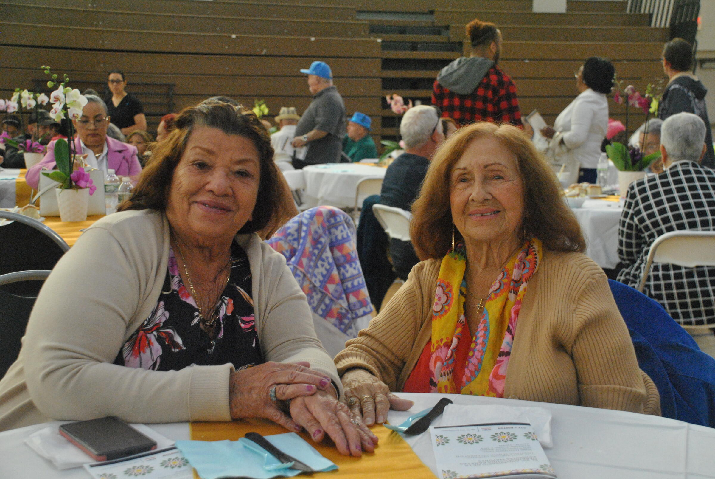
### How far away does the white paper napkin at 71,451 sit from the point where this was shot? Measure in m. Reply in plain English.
Along the camera's viewing axis, the white paper napkin at 71,451 is 1.31 m out.

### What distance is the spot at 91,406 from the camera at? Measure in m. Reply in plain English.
By my estimate, the spot at 91,406 is 1.42 m from the camera.

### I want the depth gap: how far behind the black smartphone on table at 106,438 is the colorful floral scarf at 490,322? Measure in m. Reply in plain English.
Subtracting the depth of the black smartphone on table at 106,438 from that of the colorful floral scarf at 490,322 gives 0.41 m.

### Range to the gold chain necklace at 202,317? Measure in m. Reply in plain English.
The gold chain necklace at 202,317 has a depth from the camera of 1.66 m.

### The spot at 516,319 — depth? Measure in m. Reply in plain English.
The estimated depth of the spot at 516,319 from the camera is 1.73 m.

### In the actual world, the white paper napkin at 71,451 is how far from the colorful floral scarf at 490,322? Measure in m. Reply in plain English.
The estimated distance from the colorful floral scarf at 490,322 to the white paper napkin at 71,451 is 0.79 m.

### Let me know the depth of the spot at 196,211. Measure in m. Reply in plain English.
The range from the camera to the spot at 196,211 is 1.68 m.

